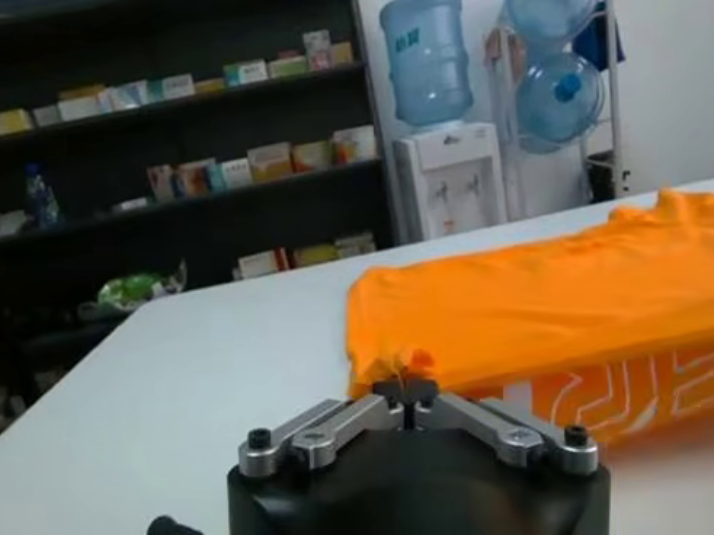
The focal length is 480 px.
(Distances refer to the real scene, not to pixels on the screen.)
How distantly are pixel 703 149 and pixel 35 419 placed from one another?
2.415 m

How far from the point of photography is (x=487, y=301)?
0.419 meters

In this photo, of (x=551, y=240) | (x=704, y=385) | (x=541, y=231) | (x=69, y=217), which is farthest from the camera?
(x=69, y=217)

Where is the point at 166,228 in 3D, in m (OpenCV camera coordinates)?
(-0.734, -0.148, 1.879)

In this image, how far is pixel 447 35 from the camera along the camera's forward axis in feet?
4.864

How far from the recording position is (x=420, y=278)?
514 mm

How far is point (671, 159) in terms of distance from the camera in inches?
77.07

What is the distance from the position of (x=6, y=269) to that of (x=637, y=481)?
2234mm

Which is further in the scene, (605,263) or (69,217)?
(69,217)

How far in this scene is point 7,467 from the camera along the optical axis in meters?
0.349

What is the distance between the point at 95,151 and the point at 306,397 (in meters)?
1.806

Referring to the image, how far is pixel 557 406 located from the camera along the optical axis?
24.5 centimetres

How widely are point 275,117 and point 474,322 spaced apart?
5.220 ft

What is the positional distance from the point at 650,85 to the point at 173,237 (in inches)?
78.72

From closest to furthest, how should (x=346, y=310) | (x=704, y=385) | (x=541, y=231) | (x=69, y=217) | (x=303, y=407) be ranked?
1. (x=704, y=385)
2. (x=303, y=407)
3. (x=346, y=310)
4. (x=541, y=231)
5. (x=69, y=217)

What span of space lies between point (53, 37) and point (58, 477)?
177.0 centimetres

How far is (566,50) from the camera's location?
1550mm

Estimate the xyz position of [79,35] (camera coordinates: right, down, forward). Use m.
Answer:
(-0.931, -0.777, 1.642)

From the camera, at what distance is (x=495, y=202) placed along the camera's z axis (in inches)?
62.36

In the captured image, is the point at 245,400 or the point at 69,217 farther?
the point at 69,217

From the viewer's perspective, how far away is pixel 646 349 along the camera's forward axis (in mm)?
230

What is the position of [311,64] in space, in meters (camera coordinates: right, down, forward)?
(-0.151, -0.686, 1.630)

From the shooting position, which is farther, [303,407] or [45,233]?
[45,233]
